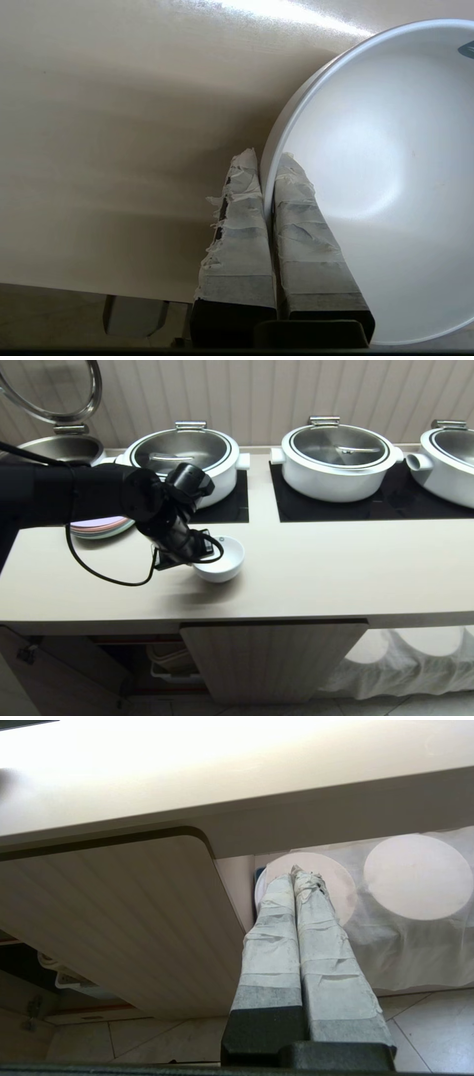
1. What's the depth of the spot at (445, 836) in this frame, in centimeters? Round it. Spell it out.
seventy-seven centimetres
2. Does the camera see the cabinet at (98, 917) at a greater distance than the spot at (426, 1026)? Return a boolean.
false
3. am i right that the spot at (30, 842) is further from camera than the spot at (397, 752)
Return a boolean.
true
4. Estimate the distance from the camera to the spot at (142, 737). In centimeters, please. Round it. Spell it out.
forty-eight centimetres
5. Estimate the extra distance from the camera to the spot at (433, 979) compared with the spot at (320, 750). In centimeters, please. Round it. Spell it out.
forty-five centimetres
6. Find the real distance, not the image one, between the spot at (320, 750) and the cabinet at (98, 917). In centimeters, please. Round it. Spell it out.
forty-four centimetres
7. Please compute the straight-line distance between the spot at (445, 836) and the spot at (397, 752). In centimeters, please. Round it. Spell it out.
fifty-five centimetres
8. Q: distance between the spot at (30, 842) and the spot at (426, 1026), in centimeters? Round it. Spell it out.
one hundred fourteen centimetres
